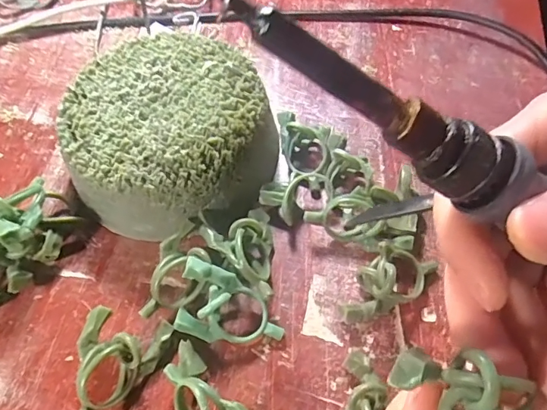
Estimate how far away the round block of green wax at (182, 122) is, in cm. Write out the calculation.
Edge pixels: (58, 137), (279, 138)
True span ≈ 11.5 cm
Apparent span = sqrt((279 - 58)^2 + (138 - 137)^2) = 221 px
Focal length ≈ 450 px
Depth = focal length * true span / apparent span = 450 * 11.5 / 221 = 23.4 cm
